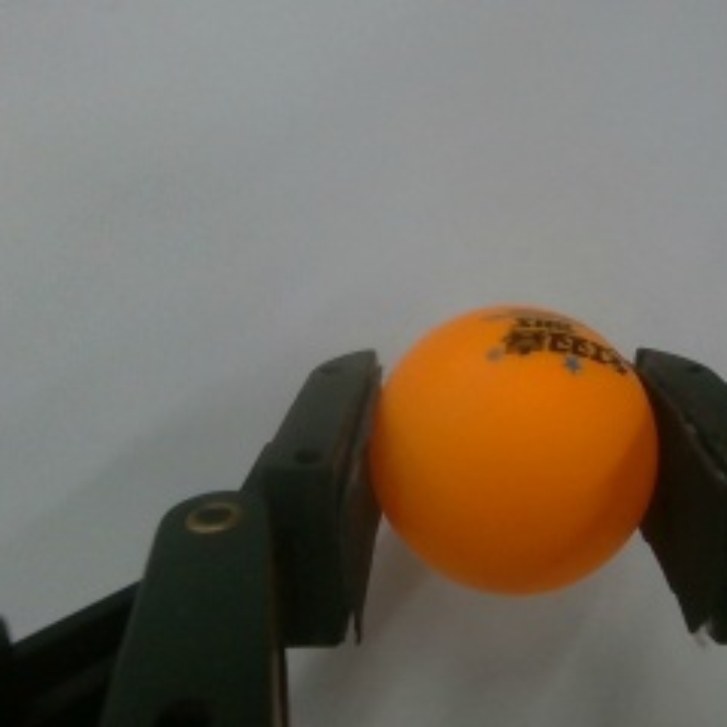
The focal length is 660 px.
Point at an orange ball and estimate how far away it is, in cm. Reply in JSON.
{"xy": [516, 425], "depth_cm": 6.7}
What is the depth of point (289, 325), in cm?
14.8
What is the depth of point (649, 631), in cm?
12.9
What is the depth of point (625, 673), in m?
0.12
